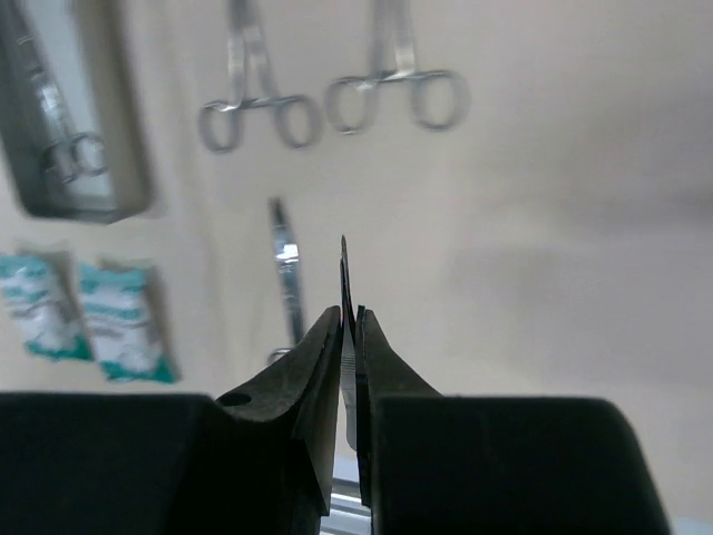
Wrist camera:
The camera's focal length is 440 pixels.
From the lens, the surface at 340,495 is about three hundred forty-five millimetres away.
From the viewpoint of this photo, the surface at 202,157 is two hundred seventy-one millimetres away.
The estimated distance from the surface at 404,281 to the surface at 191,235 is one hundred forty-eight millimetres.
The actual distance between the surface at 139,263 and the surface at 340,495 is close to two hundred thirty-four millimetres.
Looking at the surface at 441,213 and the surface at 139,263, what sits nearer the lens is the surface at 441,213.
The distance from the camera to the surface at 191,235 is two hundred ninety-four millimetres.
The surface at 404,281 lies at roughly two hundred fifty-nine millimetres from the camera.
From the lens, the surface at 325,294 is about two hundred seventy-nine millimetres away.
